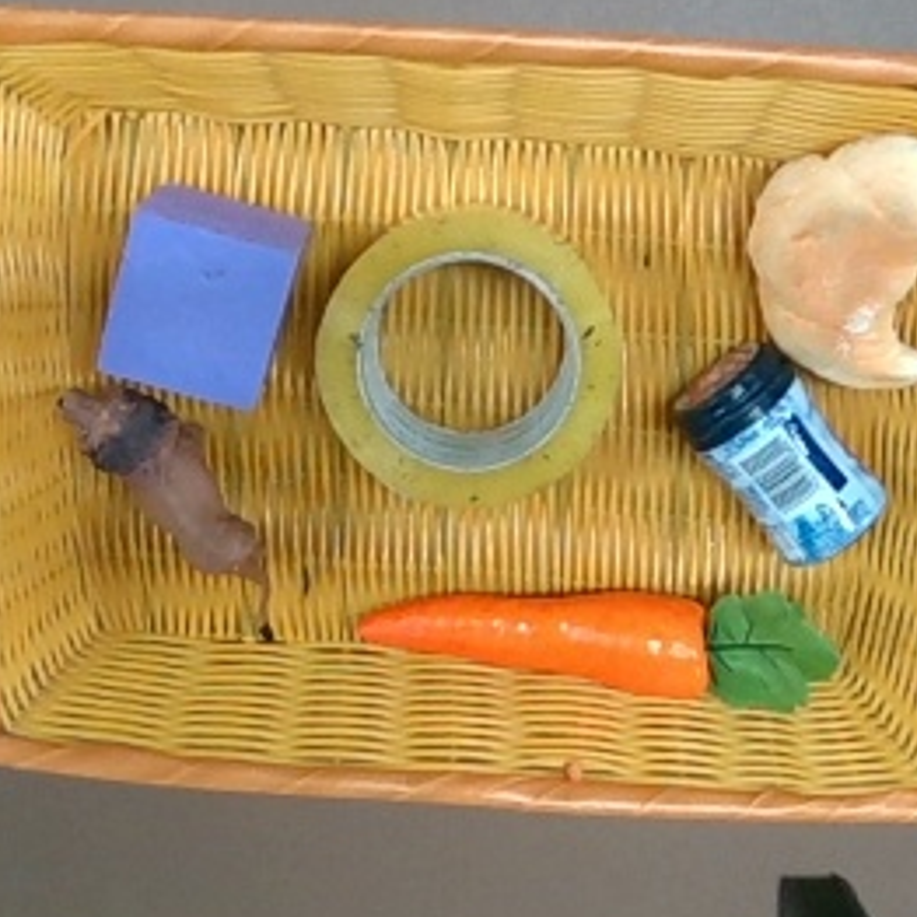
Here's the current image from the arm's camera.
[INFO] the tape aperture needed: 4.3 in
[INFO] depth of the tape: 20.0 in
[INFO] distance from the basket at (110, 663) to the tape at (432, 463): 6.5 in
